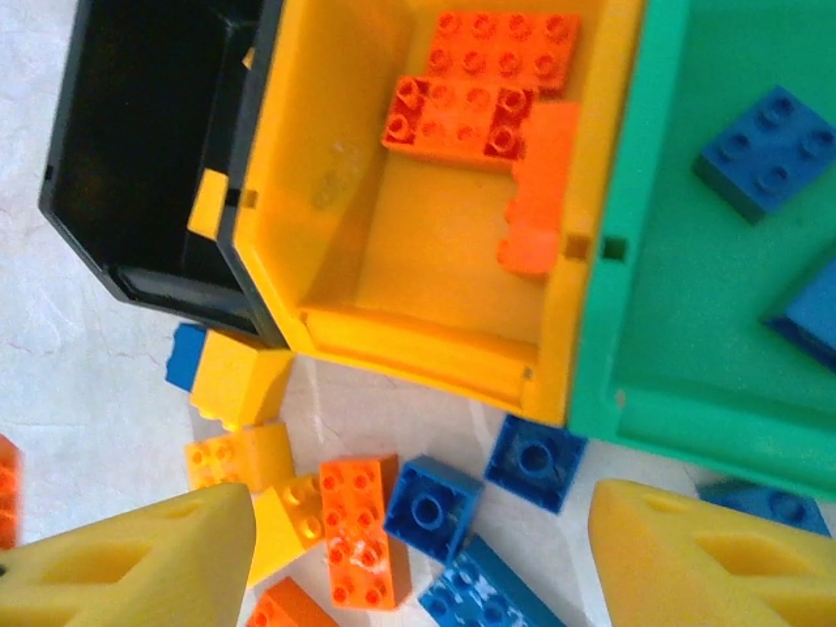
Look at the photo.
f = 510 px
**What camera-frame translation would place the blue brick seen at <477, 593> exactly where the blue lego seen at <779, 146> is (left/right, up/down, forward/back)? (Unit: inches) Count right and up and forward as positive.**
3.8, 6.5, -1.3

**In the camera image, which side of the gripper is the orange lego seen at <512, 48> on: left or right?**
right

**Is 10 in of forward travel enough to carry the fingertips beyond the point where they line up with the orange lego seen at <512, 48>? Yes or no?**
Yes

